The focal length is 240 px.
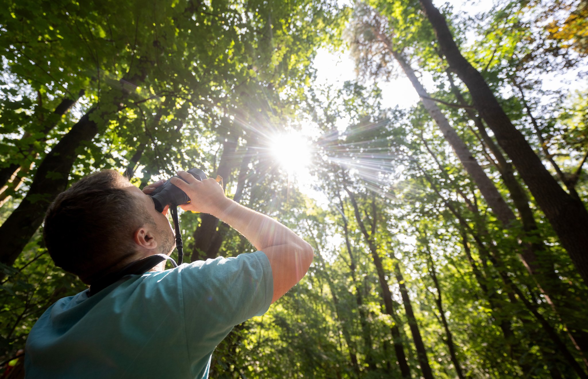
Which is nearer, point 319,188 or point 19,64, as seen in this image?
point 19,64

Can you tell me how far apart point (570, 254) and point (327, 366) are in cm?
698

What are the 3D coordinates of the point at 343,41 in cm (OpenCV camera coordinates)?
(177, -529, 845)

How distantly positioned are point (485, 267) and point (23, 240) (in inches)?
283

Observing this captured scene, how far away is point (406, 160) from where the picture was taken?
959cm

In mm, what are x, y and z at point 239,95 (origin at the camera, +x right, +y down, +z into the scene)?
(-888, -1528, 3842)

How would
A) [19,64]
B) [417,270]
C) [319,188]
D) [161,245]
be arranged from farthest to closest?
1. [319,188]
2. [417,270]
3. [19,64]
4. [161,245]

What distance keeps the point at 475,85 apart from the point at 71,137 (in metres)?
6.68

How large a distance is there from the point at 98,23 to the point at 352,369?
1143 cm

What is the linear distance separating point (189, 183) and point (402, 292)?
10.6 meters

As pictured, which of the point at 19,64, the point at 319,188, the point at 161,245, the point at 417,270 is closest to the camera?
the point at 161,245

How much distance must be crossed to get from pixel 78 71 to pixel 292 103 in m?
3.85

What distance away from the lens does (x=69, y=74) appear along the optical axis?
10.7 ft

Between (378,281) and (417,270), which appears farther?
(378,281)

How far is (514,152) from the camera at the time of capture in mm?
3494

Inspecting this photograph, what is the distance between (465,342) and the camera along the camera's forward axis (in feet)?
43.2

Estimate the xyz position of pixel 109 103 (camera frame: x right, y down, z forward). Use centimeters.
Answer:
(-233, -109, 299)

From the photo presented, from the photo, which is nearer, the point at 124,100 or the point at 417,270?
the point at 124,100

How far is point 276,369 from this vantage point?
6152mm

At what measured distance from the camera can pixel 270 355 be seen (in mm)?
6355

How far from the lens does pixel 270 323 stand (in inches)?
316

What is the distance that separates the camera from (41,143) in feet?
11.0

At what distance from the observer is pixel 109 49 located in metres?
2.89
